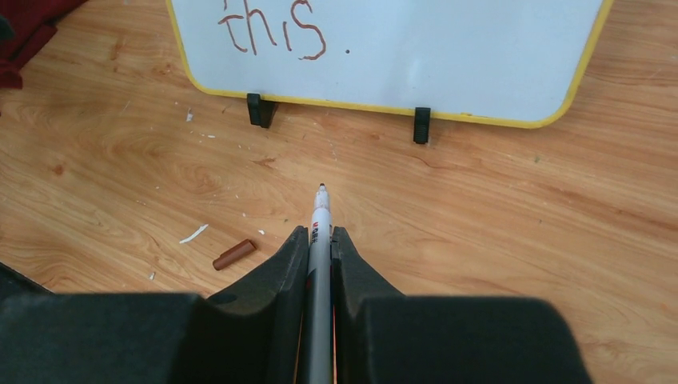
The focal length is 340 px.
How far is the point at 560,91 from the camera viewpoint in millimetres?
254

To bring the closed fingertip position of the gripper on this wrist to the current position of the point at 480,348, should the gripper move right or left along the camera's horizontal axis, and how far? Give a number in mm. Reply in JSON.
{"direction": "right", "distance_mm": 19}

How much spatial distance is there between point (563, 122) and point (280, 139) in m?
0.26

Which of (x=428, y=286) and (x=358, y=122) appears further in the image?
(x=358, y=122)

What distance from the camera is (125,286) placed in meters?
0.34

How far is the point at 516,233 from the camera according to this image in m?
0.28

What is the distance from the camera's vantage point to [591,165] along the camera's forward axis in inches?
11.07

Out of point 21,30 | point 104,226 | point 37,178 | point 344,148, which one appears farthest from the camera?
point 21,30

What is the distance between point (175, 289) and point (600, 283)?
0.36 m

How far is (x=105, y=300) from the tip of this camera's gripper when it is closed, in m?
0.12

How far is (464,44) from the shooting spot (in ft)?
0.84

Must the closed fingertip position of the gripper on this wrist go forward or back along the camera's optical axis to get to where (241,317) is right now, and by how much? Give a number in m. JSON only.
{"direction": "back", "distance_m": 0.106}

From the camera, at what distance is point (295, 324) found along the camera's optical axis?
89mm

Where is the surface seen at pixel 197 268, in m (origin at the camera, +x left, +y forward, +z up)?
(0.132, 0.325, -0.074)

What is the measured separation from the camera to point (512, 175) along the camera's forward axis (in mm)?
291

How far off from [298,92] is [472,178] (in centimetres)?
17.4

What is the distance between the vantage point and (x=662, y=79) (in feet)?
0.95

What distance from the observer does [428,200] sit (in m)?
0.30

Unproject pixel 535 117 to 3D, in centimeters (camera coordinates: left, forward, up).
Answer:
(-15.7, 26.9, 5.7)

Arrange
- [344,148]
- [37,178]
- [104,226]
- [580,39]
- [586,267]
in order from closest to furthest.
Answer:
[580,39]
[586,267]
[344,148]
[104,226]
[37,178]

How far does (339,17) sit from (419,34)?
0.06 metres

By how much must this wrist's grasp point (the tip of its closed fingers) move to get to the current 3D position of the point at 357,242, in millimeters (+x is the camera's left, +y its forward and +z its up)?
(-25, 152, -27)

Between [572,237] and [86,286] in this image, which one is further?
[86,286]

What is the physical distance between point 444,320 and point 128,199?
40.7 cm

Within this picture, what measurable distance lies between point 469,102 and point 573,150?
100 millimetres

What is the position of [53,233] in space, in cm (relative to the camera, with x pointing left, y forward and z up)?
(30.9, 37.2, -4.7)

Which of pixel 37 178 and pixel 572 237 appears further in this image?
pixel 37 178
